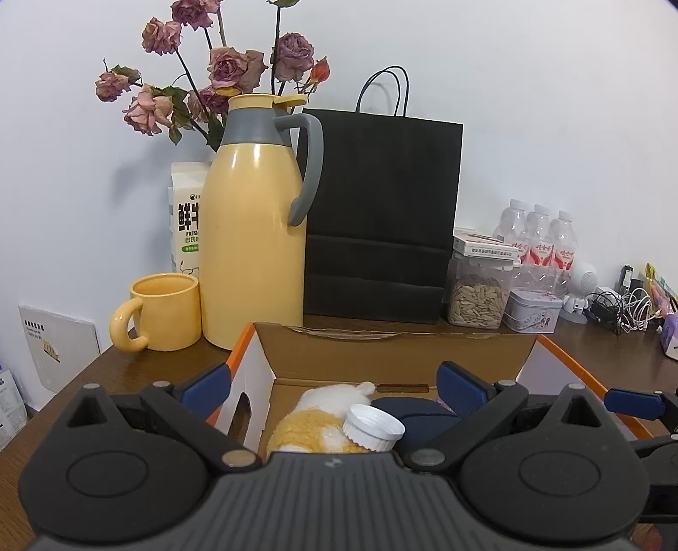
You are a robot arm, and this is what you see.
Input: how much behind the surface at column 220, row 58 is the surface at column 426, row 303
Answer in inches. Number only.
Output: 7.3
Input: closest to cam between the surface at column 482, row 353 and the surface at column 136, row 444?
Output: surface at column 136, row 444
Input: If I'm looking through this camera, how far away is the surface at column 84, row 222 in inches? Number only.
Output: 23.9
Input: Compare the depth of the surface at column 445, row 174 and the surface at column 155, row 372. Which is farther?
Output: surface at column 445, row 174
